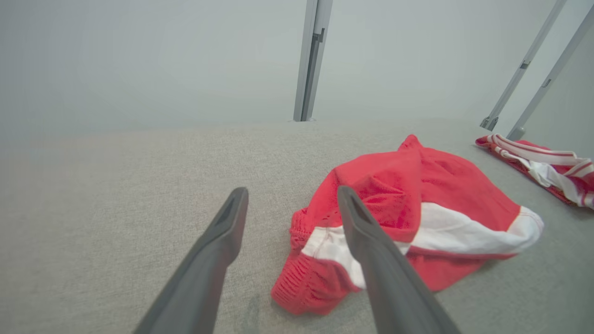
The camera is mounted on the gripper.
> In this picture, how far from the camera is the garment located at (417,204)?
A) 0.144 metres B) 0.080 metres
A
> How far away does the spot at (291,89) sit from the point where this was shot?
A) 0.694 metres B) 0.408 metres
A
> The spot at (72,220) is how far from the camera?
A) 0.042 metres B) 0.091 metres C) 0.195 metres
C
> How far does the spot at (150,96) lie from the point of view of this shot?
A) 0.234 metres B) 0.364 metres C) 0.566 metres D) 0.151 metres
C
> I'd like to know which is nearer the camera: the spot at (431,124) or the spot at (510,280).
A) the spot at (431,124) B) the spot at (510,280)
B
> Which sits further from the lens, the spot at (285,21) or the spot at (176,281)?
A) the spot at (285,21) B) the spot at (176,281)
A
